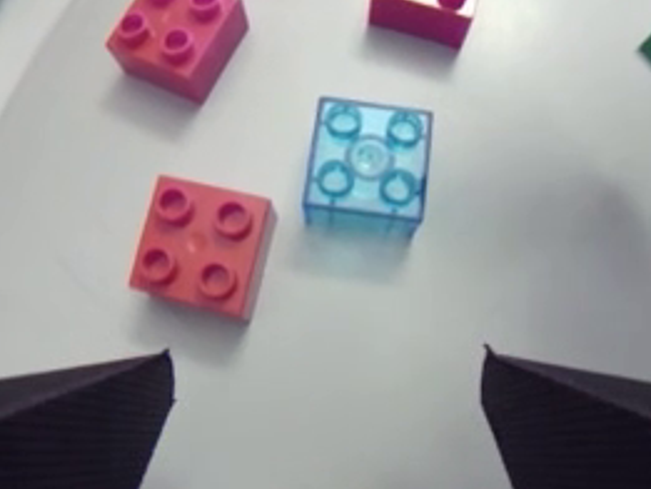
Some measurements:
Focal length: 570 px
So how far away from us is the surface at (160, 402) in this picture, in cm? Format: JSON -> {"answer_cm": 10.2}
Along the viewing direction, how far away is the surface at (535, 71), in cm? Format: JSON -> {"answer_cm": 17.0}
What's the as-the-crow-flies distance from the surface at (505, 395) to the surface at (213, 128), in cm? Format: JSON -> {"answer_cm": 11.7}
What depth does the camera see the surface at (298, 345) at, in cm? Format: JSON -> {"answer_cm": 15.7}
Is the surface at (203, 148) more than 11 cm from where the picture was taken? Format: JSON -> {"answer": true}
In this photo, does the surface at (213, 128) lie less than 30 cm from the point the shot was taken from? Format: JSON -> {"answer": true}
